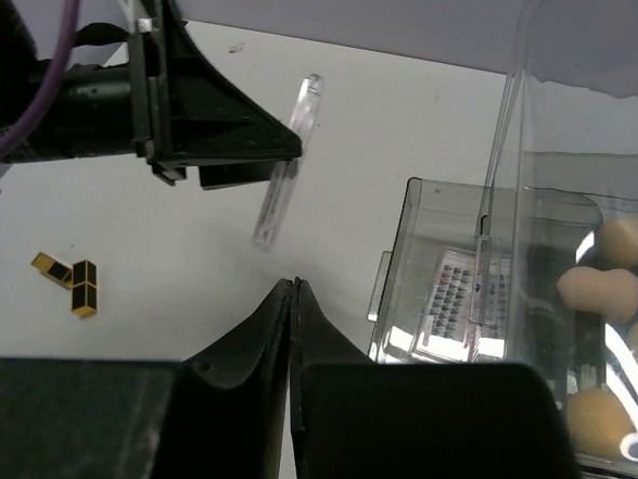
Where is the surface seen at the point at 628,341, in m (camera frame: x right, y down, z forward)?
(0.206, 0.068, 0.283)

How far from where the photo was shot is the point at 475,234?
491 mm

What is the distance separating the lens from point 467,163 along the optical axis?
54.8cm

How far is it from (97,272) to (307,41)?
50.5 cm

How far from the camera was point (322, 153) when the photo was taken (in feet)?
1.992

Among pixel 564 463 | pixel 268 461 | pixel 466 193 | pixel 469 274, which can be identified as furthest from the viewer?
pixel 466 193

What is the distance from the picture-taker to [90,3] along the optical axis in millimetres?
814

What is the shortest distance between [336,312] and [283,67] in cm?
44.0

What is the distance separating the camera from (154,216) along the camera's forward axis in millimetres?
619

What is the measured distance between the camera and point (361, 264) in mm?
512

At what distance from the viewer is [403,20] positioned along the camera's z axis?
0.616m

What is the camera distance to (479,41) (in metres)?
0.588

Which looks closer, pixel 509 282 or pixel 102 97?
pixel 102 97

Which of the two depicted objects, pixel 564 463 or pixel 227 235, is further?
pixel 227 235

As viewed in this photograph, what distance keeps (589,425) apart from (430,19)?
538mm

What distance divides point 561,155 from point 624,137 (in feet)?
0.138

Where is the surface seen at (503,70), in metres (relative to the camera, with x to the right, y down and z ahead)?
(0.264, -0.241, 0.607)

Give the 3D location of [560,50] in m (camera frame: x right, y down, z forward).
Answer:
(0.155, -0.121, 0.272)

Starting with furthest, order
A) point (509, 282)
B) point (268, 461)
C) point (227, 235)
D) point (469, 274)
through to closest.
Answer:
point (227, 235), point (469, 274), point (509, 282), point (268, 461)

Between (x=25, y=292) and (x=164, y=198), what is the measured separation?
241 mm

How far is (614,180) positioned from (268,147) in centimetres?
26.8

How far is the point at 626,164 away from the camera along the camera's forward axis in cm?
32.5

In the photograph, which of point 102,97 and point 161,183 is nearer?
point 102,97
